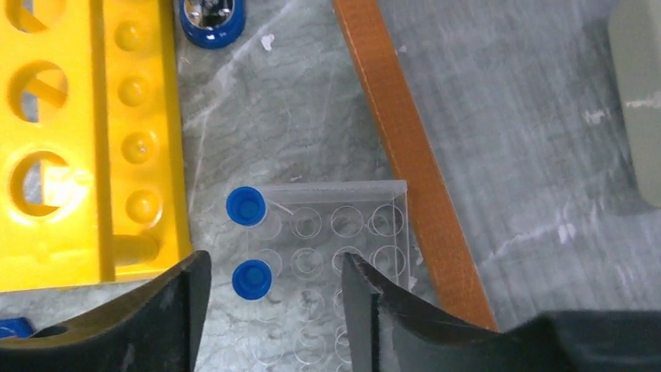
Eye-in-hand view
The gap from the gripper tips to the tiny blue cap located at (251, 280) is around 0.023 m.
